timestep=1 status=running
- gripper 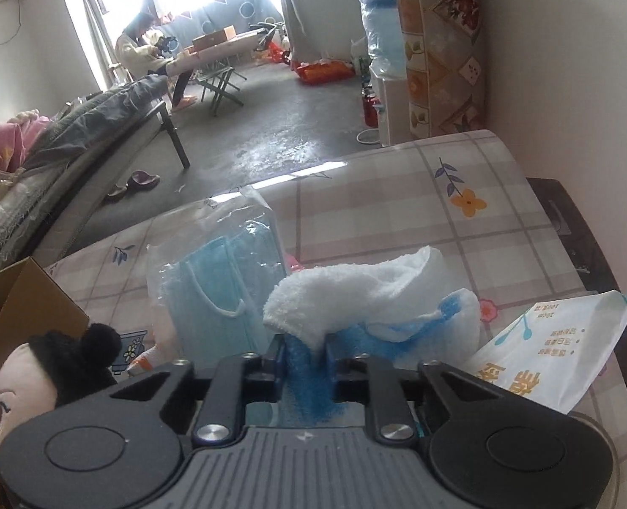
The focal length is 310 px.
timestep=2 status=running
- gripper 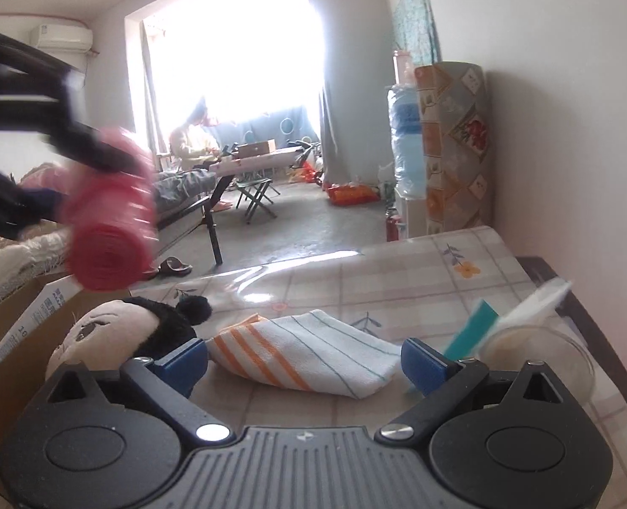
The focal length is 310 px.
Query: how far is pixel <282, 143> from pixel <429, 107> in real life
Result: Approximately 324.8 centimeters.
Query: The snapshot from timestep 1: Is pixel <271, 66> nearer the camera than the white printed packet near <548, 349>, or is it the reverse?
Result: The white printed packet near <548, 349>.
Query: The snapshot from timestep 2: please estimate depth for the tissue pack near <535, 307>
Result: Approximately 16.8 centimeters.
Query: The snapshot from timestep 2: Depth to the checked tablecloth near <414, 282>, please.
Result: Approximately 37.4 centimeters.
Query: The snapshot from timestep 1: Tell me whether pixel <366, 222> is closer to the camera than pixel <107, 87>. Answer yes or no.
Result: Yes.
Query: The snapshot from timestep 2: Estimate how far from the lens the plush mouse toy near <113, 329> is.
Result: Approximately 18.2 centimeters.
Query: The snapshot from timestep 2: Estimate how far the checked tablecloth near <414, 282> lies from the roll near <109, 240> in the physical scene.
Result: Approximately 33.5 centimeters.
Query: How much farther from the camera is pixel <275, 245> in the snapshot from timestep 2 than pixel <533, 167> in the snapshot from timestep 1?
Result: 131.4 centimeters.
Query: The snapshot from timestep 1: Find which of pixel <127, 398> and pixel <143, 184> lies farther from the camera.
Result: Pixel <143, 184>.
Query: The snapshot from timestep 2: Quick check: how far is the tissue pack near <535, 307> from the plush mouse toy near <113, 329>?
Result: Approximately 28.5 centimeters.
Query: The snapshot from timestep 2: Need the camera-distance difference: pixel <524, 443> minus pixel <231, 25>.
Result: Approximately -289.4 centimeters.
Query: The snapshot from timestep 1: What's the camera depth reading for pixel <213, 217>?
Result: Approximately 23.3 centimeters.
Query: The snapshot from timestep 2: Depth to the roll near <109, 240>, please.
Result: Approximately 12.2 centimeters.
